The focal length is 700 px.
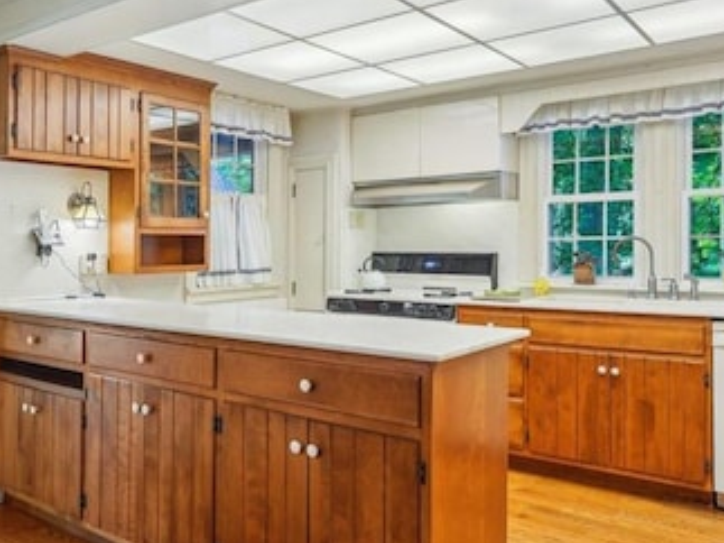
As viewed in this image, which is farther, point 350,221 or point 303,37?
point 350,221

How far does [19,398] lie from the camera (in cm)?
326

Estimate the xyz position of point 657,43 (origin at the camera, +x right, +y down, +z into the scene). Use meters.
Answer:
(1.56, -1.22, 3.82)

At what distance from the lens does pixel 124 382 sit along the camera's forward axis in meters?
2.75

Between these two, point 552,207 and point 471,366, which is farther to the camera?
point 552,207

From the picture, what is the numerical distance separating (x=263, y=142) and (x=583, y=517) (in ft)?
10.9

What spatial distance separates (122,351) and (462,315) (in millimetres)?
2212

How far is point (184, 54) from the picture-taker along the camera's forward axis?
3.68 m

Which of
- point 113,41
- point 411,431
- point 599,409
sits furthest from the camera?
point 599,409

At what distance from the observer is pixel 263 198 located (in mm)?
5253

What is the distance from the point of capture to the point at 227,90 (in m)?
4.60

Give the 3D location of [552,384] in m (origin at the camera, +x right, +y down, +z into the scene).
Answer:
(1.04, 0.62, 3.98)

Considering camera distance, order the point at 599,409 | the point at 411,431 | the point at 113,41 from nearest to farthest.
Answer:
the point at 411,431
the point at 113,41
the point at 599,409

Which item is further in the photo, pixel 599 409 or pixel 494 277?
pixel 494 277

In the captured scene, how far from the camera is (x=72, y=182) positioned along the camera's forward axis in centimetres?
371

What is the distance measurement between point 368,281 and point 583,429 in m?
1.93

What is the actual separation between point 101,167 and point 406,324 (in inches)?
78.9

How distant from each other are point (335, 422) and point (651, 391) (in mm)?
2206

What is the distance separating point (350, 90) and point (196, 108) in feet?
3.63

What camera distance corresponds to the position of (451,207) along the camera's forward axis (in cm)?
527

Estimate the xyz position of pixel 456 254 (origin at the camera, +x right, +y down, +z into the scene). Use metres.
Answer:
(0.67, -0.13, 5.21)

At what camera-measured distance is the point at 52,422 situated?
307 centimetres

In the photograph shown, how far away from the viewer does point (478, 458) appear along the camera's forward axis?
2200mm
